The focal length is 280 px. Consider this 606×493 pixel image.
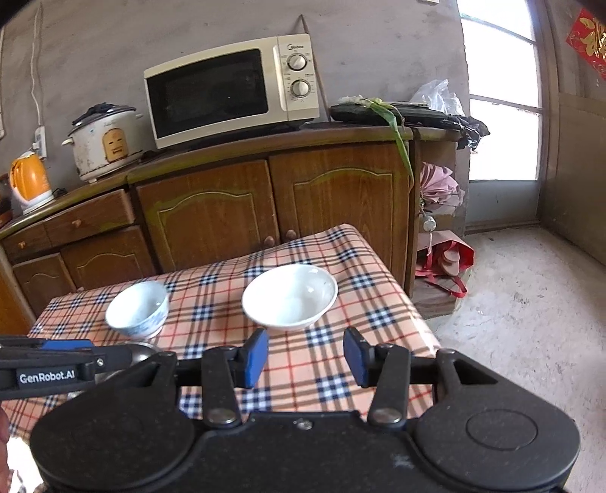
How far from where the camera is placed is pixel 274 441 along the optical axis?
4.9 centimetres

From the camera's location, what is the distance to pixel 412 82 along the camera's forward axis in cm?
97.7

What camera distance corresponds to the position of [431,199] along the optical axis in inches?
34.59

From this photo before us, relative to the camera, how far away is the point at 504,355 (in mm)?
778

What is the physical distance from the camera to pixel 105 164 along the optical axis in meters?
0.73

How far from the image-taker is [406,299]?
0.47 metres

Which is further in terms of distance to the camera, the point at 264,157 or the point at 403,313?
the point at 264,157

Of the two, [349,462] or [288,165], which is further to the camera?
[288,165]

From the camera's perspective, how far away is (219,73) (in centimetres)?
58.8

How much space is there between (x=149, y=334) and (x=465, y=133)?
86.4cm

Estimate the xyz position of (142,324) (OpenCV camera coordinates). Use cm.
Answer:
(-26.1, 9.4, 39.7)

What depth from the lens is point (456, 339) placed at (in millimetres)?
896

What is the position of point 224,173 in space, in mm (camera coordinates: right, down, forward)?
(-200, -231, 662)

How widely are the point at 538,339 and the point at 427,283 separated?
532 mm

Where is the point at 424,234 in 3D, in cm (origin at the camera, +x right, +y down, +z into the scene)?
(43.8, -11.8, 96.4)

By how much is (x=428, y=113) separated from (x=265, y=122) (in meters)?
0.46

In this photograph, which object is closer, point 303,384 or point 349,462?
point 349,462

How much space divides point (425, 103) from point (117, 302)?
948 millimetres

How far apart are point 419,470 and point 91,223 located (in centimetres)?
90.5

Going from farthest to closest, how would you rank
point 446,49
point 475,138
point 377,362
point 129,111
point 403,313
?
point 446,49, point 129,111, point 475,138, point 403,313, point 377,362

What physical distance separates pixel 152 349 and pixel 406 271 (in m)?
0.78

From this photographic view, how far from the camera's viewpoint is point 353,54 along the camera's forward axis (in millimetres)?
910

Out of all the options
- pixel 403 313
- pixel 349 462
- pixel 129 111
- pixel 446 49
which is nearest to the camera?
pixel 349 462
